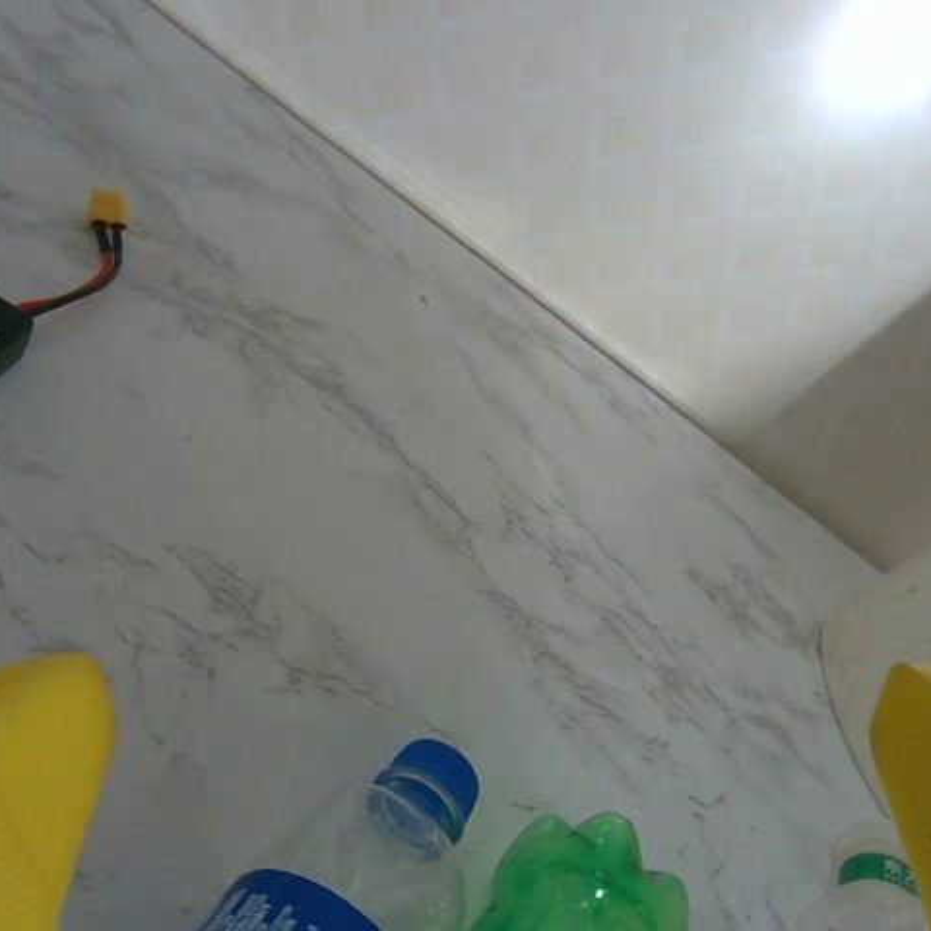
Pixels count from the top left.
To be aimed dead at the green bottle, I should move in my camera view down.
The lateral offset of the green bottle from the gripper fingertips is 2.3 cm right.
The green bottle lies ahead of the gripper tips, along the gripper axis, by 7.0 cm.
